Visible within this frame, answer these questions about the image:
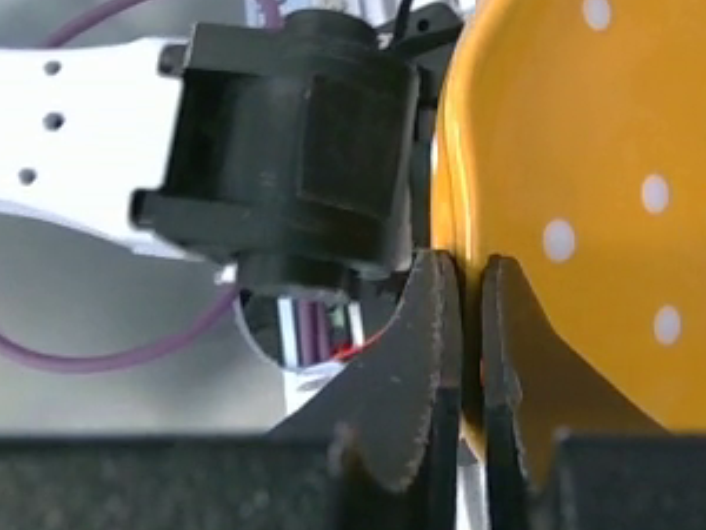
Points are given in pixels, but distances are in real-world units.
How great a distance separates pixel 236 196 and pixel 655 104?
14.1 centimetres

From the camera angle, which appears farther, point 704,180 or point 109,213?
point 109,213

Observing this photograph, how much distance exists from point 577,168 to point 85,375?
387 mm

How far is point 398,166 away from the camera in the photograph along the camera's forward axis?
28.9 centimetres

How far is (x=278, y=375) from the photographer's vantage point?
433 mm

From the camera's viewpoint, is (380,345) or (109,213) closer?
(380,345)

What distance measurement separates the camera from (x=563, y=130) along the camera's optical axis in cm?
16.2

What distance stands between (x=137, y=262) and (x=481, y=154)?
0.373 m

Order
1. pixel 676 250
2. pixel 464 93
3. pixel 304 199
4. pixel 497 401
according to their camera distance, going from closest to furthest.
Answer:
pixel 497 401 < pixel 464 93 < pixel 676 250 < pixel 304 199

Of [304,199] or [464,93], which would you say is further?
[304,199]

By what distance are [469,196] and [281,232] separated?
5.29 inches

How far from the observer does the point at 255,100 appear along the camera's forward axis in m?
0.279

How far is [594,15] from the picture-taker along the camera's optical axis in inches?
6.48

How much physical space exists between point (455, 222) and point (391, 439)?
0.217 feet

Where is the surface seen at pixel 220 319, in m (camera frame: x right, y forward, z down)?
(-0.062, 0.459, 0.024)

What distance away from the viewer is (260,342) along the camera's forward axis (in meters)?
0.443

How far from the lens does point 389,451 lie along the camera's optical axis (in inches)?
2.94

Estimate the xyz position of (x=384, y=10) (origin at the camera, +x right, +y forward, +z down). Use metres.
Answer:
(0.015, 0.438, -0.123)

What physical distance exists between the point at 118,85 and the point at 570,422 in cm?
23.3

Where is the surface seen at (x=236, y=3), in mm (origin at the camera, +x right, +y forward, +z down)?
(-62, 495, -140)

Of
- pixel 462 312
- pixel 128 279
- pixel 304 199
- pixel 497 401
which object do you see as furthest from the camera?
pixel 128 279

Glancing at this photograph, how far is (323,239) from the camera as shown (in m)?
0.272

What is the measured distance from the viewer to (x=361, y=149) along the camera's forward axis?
27.8cm
